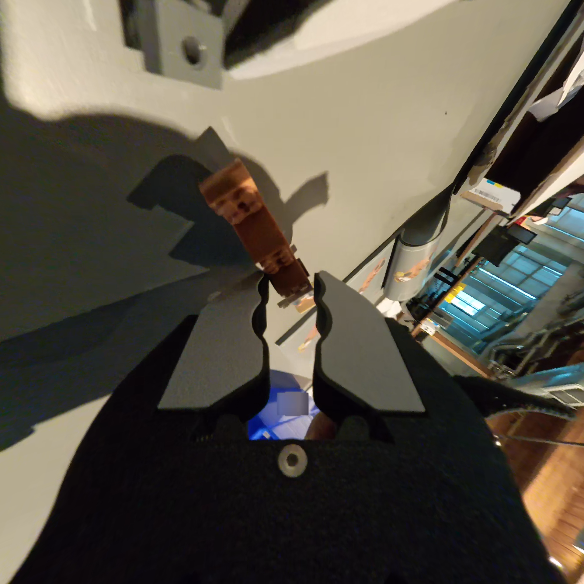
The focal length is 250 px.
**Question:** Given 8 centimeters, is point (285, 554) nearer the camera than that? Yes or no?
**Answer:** yes

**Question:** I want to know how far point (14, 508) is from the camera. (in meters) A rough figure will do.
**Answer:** 0.14 meters

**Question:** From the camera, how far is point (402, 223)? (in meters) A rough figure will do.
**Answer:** 0.28 meters

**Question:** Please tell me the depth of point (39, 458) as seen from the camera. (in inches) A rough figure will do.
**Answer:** 5 inches

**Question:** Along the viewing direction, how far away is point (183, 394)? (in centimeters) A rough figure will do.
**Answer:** 7 centimeters

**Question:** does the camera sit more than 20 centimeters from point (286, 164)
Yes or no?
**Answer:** no

